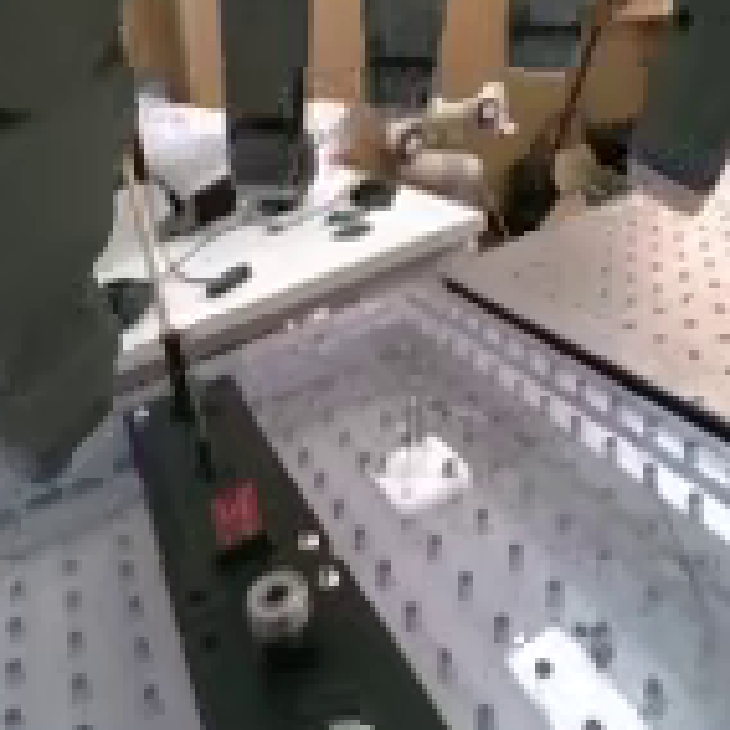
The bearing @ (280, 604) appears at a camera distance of ten inches.
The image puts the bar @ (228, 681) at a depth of ten inches.
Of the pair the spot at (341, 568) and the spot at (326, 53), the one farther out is the spot at (326, 53).
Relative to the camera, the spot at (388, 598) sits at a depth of eleven inches.
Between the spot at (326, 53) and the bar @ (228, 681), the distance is one hundred one inches.
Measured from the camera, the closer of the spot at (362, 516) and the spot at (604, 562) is the spot at (604, 562).
